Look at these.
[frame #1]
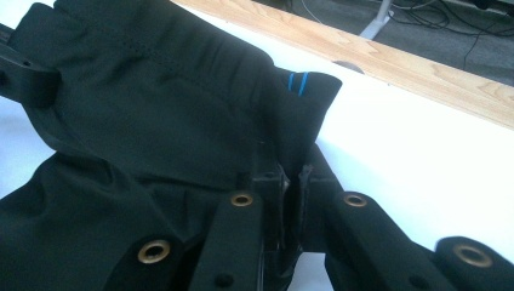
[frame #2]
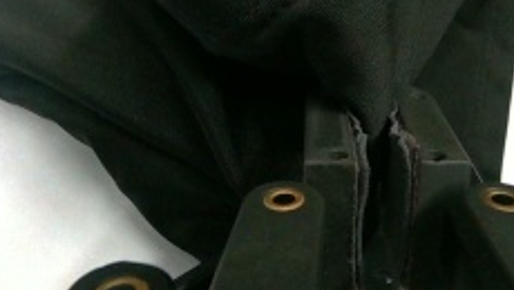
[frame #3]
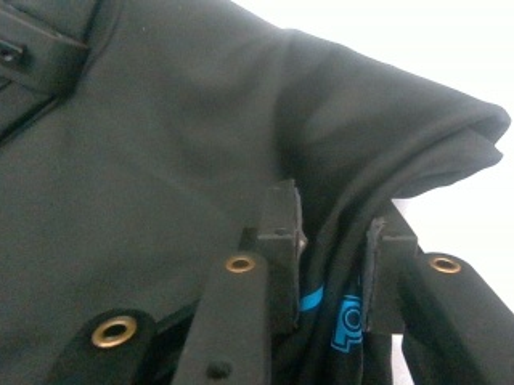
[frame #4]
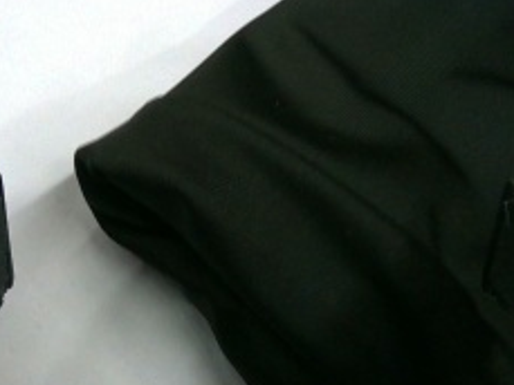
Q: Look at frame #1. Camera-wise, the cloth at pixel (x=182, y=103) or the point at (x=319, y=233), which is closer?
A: The point at (x=319, y=233) is in front.
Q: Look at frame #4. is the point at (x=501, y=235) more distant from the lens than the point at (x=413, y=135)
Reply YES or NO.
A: NO
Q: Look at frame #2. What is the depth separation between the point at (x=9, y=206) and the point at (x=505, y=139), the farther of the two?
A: Depth difference is 2.3 centimetres.
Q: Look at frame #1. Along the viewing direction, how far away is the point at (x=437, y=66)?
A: Its depth is about 31.1 centimetres.
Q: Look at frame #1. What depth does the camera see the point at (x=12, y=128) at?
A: It's about 22.3 centimetres away.
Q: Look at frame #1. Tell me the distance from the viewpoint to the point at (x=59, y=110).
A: It's 16.6 centimetres away.
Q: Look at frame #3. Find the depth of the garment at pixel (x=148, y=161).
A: It's 13.6 centimetres away.
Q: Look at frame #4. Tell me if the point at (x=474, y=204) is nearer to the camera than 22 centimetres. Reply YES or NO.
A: YES
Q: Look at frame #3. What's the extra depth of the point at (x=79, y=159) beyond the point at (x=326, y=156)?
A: The point at (x=79, y=159) is 3.9 centimetres farther back.
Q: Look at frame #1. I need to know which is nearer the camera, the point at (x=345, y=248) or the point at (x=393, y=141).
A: The nearer one is the point at (x=345, y=248).
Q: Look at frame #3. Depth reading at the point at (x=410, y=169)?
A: The point at (x=410, y=169) sits about 9.0 centimetres away.
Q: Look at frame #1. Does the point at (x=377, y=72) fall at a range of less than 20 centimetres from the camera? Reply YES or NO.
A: NO
